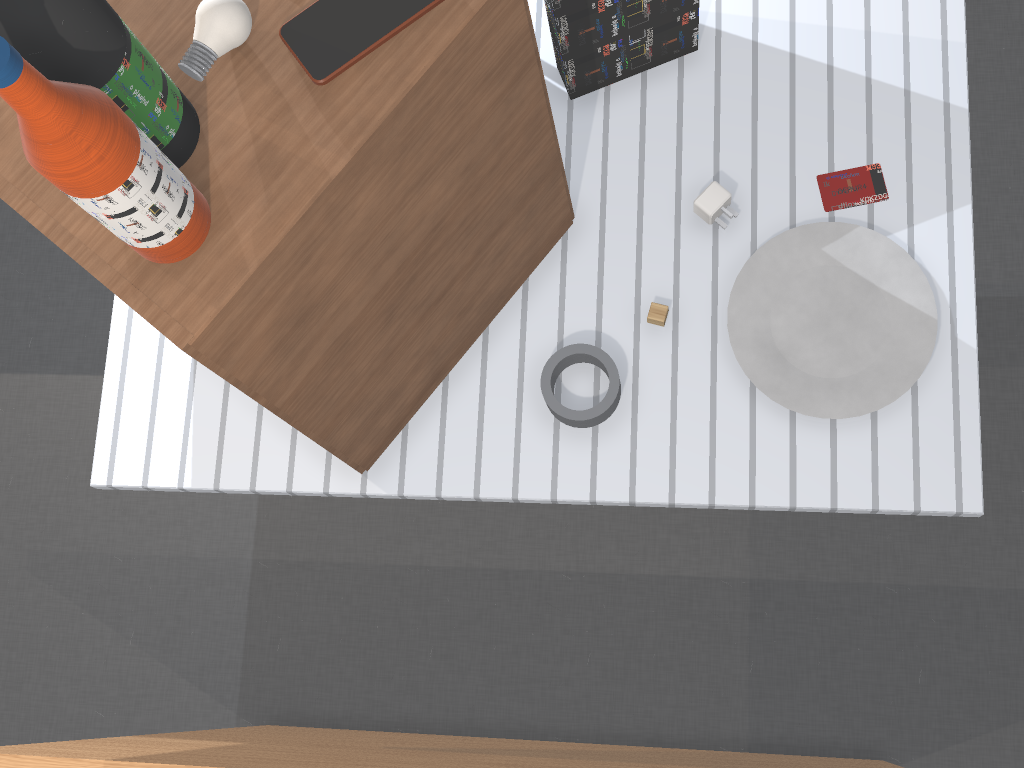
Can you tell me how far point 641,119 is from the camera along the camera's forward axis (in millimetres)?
1757

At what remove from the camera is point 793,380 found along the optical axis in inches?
64.32

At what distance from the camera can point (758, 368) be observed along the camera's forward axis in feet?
5.379

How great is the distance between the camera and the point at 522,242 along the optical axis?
5.285 ft

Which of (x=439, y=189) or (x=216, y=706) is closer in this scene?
(x=439, y=189)

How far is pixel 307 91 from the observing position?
1.119 metres

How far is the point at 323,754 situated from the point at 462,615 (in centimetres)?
85.9

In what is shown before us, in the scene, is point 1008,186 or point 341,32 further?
point 1008,186

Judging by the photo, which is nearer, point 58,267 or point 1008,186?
point 1008,186

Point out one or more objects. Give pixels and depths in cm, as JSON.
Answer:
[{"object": "block", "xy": [657, 314], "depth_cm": 166.3}, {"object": "plate", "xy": [832, 320], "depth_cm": 165.1}]

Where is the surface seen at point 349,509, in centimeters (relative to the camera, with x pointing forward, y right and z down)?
(262.2, -33.7, 26.0)

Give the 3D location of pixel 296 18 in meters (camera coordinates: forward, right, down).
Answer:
(1.128, -0.192, -0.326)

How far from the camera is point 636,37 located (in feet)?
5.496

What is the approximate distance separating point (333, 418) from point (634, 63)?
67.2cm

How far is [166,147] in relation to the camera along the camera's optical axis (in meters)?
1.081

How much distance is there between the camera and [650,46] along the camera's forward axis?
171.2cm

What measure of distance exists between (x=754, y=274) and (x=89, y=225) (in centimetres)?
88.8

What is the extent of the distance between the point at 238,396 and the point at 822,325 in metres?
0.792
